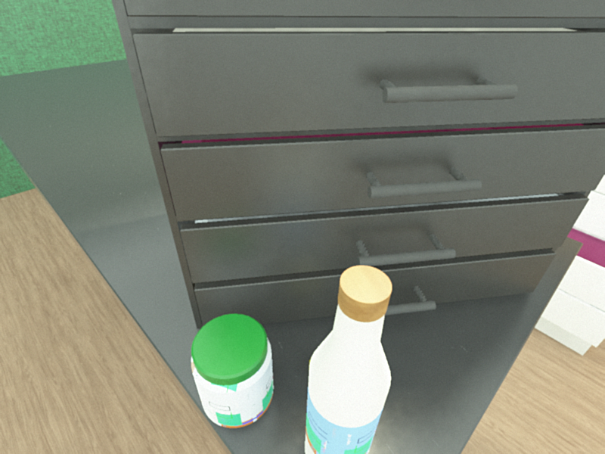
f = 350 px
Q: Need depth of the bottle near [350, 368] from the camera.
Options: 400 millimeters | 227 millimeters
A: 227 millimeters
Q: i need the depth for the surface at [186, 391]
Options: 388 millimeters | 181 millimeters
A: 388 millimeters
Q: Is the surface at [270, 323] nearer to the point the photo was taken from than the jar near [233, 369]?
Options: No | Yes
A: No
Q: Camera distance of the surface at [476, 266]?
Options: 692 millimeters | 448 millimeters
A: 448 millimeters
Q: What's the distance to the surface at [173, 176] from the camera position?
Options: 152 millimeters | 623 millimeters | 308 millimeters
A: 308 millimeters
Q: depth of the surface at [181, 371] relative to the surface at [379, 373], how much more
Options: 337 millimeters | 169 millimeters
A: 169 millimeters
